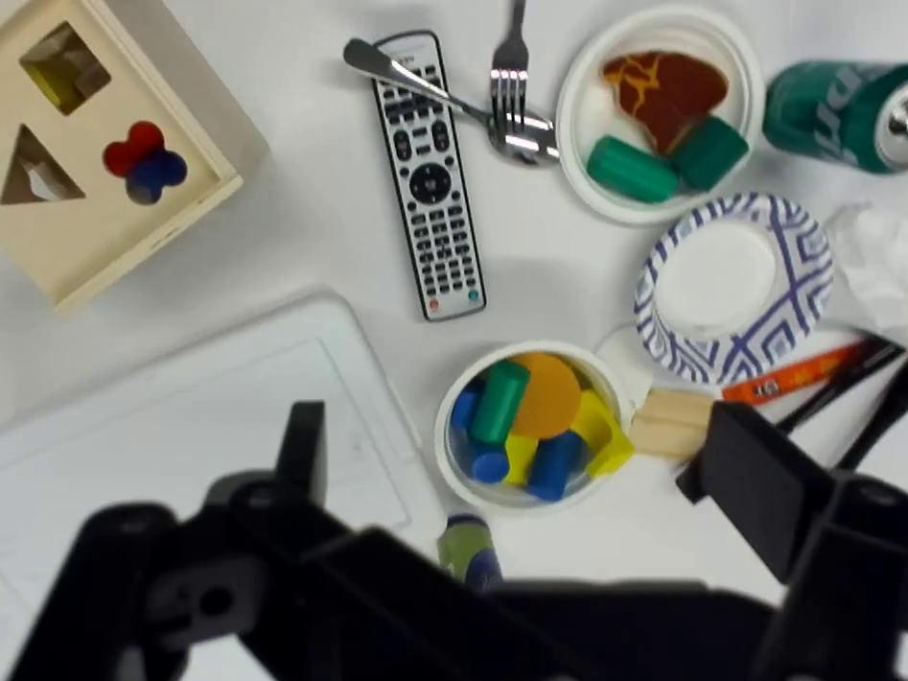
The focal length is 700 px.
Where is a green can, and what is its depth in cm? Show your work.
Location: (826, 116)
Edge pixels: (863, 169), (866, 62)
Span in the image = sqrt((866 - 863)^2 + (169 - 62)^2) = 107 px
True span: about 6.6 cm
Depth = focal length * true span / span in the image = 700 * 6.6 / 107 = 43.2 cm
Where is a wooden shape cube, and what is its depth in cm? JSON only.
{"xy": [79, 145], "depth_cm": 38.4}
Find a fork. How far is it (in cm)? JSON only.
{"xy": [510, 73], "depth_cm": 50.1}
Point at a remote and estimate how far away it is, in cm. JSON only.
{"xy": [430, 217], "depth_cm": 52.3}
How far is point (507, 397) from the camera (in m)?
0.519
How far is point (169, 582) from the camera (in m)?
0.105
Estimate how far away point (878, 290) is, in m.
0.519
